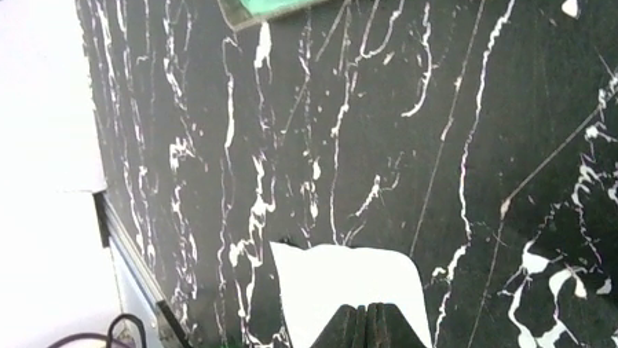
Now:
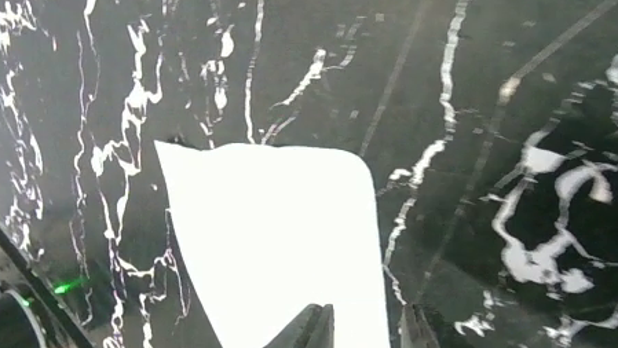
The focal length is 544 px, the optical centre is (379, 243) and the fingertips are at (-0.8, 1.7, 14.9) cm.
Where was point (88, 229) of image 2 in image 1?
[227, 308]
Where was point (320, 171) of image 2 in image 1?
[383, 268]
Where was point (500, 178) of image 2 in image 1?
[509, 277]
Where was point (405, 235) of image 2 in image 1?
[446, 321]
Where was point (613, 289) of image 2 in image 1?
out of view
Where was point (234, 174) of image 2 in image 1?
[325, 268]
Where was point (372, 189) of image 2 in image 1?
[420, 283]
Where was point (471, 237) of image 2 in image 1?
[493, 324]
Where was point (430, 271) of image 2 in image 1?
out of view
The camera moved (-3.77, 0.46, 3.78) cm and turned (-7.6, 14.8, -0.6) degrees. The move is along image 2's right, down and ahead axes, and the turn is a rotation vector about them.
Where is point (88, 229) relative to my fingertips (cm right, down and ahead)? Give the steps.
Match in image 1: (227, 308)
Lens distortion: small, but there's too little parallax to triangulate reliably
Depth by eye ~ 34.6 cm
Right of the camera ~ -18.7 cm
Down from the camera ~ -0.9 cm
From the fingertips = (right, down, depth) - fingertips = (-18.7, -0.9, 34.6) - (-0.8, 1.7, 14.9) = (-17.9, -2.6, 19.7) cm
Would the fingertips close on that exact spot? no
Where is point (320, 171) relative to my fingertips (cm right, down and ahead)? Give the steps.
Match in image 1: (383, 268)
Lens distortion: small
Corrected for the turn = (383, 268) rotated by (7.6, -14.8, 0.6) degrees = (239, 194)
Shift in x = 239 - 320 = -81 px
Pixels from centre = 239 - 379 = -140 px
Depth = (focal length * move right - pixels from centre * move ahead) / shift = (544 * (-3.77) - (-140) * 3.78) / (-81) = (-2050.88 - (-529.2)) / (-81) = -1521.68 / (-81) = 18.8 cm
Right of the camera = (x - centre x) * depth / focal length = (320 - 379) * 18.8 / 544 = -2.0 cm
Down from the camera = (y - centre y) * depth / focal length = (171 - 243) * 18.8 / 544 = -2.5 cm
From the fingertips = (right, down, depth) - fingertips = (-2.0, -2.5, 18.8) - (-0.8, 1.7, 14.9) = (-1.2, -4.2, 3.9) cm
Would the fingertips close on that exact spot? no
